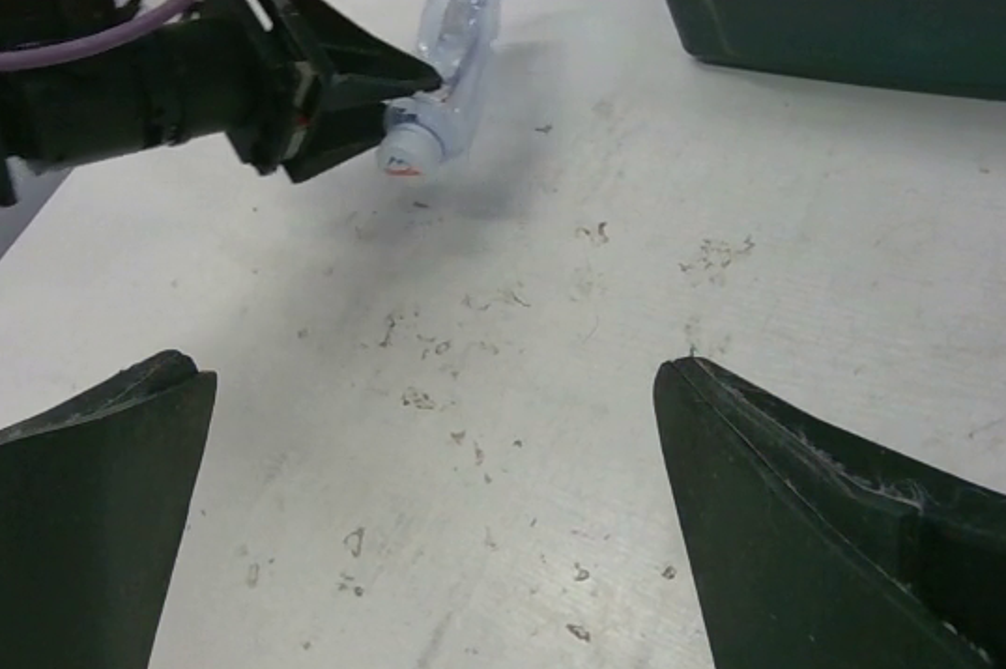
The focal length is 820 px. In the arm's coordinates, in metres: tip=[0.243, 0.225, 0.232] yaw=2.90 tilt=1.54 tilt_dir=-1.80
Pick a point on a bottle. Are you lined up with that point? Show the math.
Bottle: pixel (432, 120)
Going straight down, the gripper lands at: (683, 648)
Error right in the picture ≈ -0.071 m
Error up in the picture ≈ 0.253 m
Picture right, in the arm's axes = (cos(yaw), sin(yaw)) = (cos(2.90), sin(2.90)) = (-0.971, 0.239)
Picture up, in the arm's axes = (-sin(yaw), cos(yaw)) = (-0.239, -0.971)
Move = error right × picture right + error up × picture up = -0.071 × (-0.971, 0.239) + 0.253 × (-0.239, -0.971) = (0.008, -0.263) m
Goal = tip + move = (0.243, 0.225) + (0.008, -0.263) = (0.251, -0.038) m
Distance to move = √(0.008² + (-0.263)²) = 0.263 m
Lined up (within 0.02 m)? 0.263 ≥ 0.02, so no
